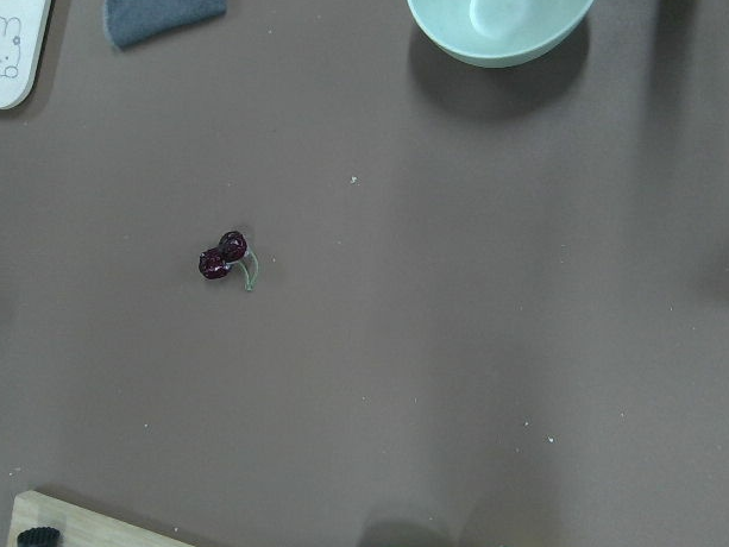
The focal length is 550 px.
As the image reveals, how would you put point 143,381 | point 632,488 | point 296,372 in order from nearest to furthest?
point 632,488 → point 296,372 → point 143,381

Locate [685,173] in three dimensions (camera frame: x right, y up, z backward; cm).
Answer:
(22.0, 6.9, -37.3)

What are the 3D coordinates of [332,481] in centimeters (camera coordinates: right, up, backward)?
(-2.5, -16.3, -43.2)

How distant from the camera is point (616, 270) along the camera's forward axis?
0.382 m

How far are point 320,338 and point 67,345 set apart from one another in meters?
0.255

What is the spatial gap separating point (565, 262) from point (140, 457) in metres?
0.391

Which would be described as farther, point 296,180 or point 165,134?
point 165,134

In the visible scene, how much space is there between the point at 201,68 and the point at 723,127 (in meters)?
0.421

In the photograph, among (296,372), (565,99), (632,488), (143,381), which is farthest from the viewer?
(143,381)

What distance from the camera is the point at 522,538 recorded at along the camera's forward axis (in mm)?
387

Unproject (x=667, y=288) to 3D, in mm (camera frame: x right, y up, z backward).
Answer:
(207, -10, -371)

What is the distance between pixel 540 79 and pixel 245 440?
0.368m

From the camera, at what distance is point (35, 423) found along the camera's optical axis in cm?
52.3

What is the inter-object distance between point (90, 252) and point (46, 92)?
0.175 meters

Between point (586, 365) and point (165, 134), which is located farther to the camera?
point (165, 134)

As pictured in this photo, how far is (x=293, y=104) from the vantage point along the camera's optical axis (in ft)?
1.533

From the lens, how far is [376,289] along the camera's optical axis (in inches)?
17.05

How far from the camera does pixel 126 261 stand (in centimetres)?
50.6

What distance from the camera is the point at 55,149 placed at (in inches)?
21.31

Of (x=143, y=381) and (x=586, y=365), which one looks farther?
(x=143, y=381)

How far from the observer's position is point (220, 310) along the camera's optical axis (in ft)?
1.553

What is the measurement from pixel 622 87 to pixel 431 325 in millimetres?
220

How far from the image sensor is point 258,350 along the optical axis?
18.09 inches
